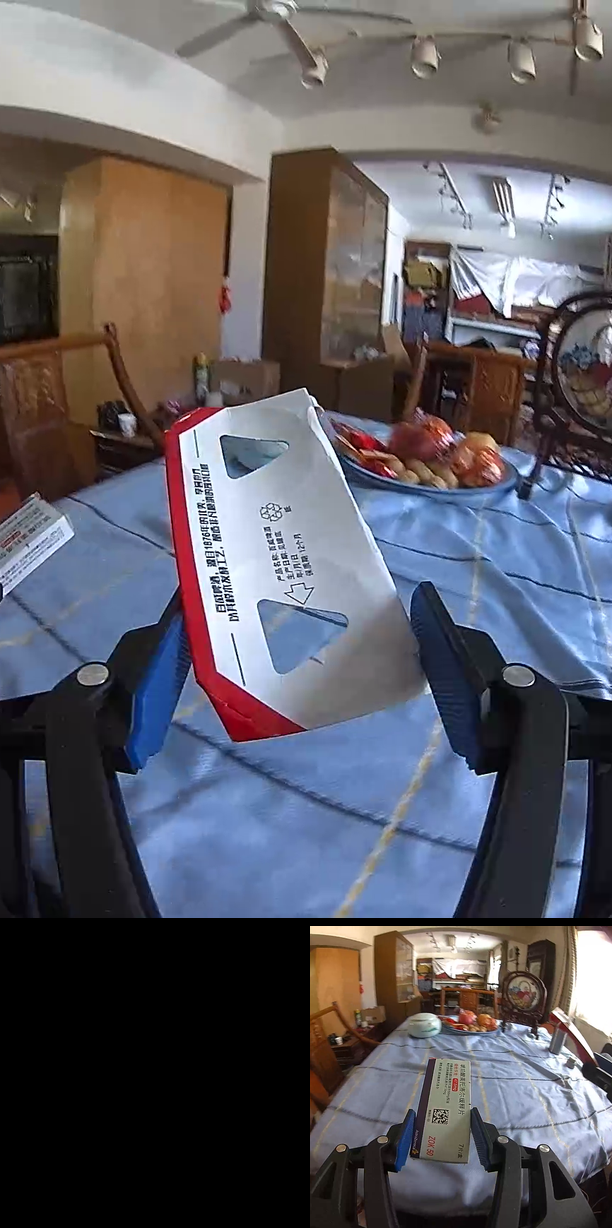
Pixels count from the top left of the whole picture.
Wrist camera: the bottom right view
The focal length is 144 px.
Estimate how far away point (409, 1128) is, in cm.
9.4
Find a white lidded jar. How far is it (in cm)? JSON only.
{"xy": [424, 1024], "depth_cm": 53.0}
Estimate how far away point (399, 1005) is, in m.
2.151
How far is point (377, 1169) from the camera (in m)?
0.052
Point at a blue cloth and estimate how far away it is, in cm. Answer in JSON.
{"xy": [501, 1071], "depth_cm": 38.5}
